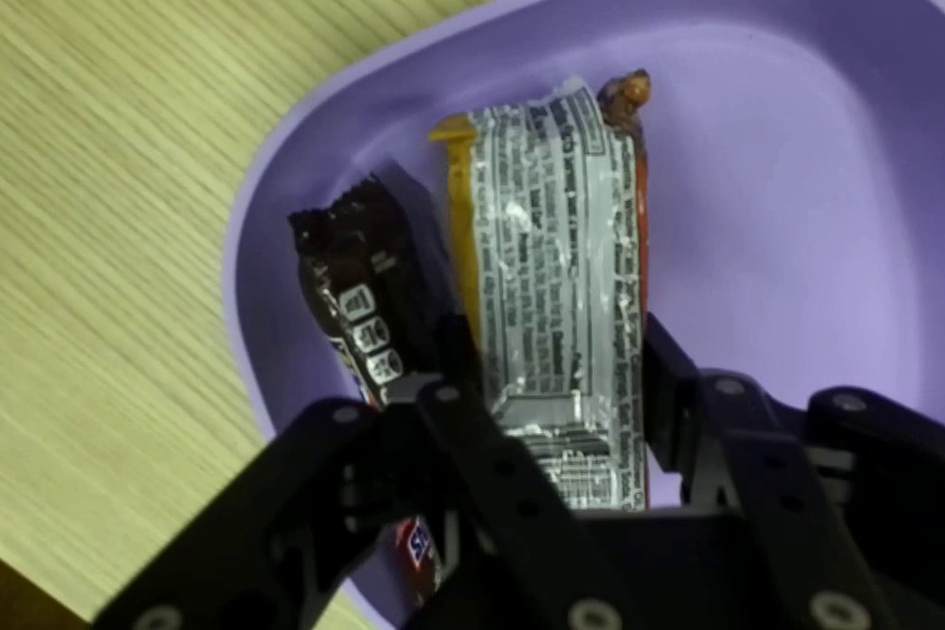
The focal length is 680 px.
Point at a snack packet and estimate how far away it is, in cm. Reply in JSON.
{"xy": [544, 187], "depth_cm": 13.9}
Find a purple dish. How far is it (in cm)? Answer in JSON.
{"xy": [832, 199], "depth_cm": 17.5}
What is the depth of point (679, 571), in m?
0.084
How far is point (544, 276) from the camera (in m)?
0.143
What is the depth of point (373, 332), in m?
0.157
